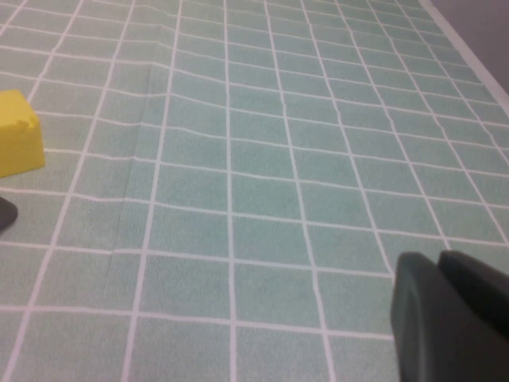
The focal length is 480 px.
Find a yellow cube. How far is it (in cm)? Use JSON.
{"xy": [16, 143], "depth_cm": 29.6}
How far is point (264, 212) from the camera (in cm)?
33.2
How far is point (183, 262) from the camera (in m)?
0.285
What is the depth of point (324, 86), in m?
0.485
